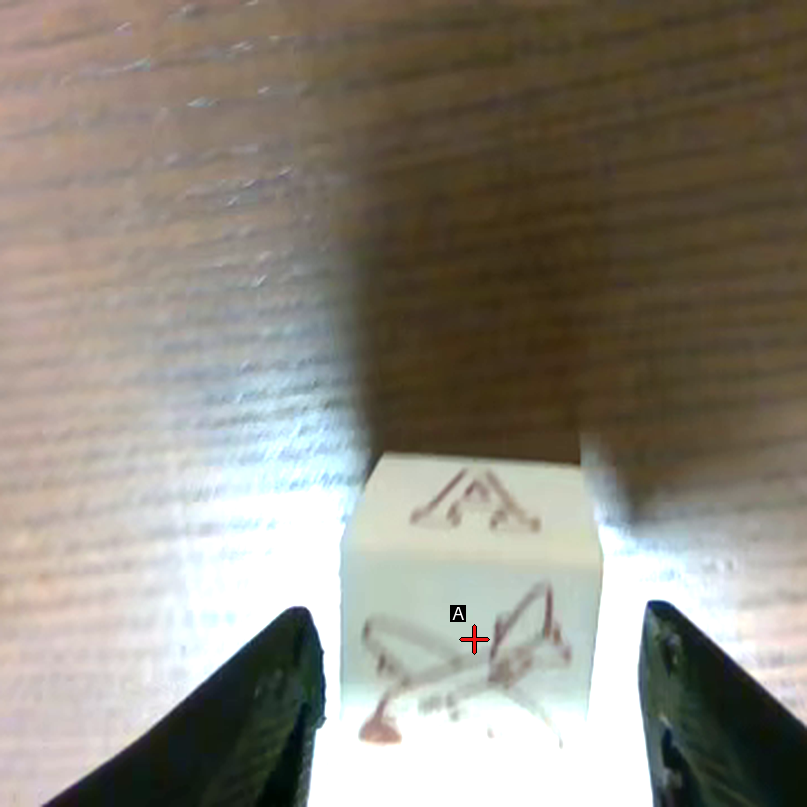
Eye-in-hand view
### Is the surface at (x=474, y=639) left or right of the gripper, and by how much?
right: 1mm

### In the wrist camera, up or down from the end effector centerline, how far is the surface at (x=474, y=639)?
up: 11mm

